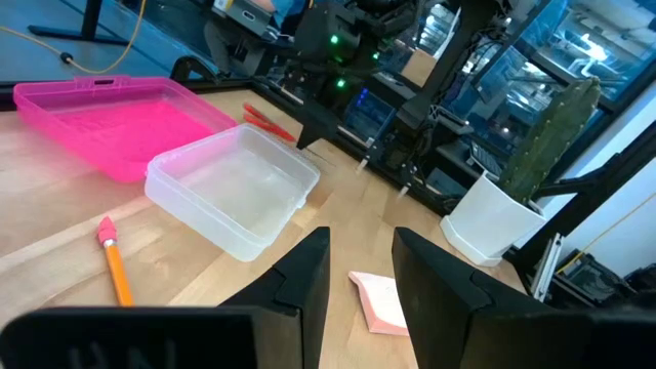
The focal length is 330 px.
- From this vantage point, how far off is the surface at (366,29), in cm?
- 44.0 cm
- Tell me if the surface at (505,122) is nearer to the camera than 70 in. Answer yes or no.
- no
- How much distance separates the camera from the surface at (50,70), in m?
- 2.266 m
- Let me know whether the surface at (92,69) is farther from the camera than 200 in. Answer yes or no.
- no
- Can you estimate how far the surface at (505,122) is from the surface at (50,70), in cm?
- 419.0 cm
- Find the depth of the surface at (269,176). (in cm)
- 48.2 cm
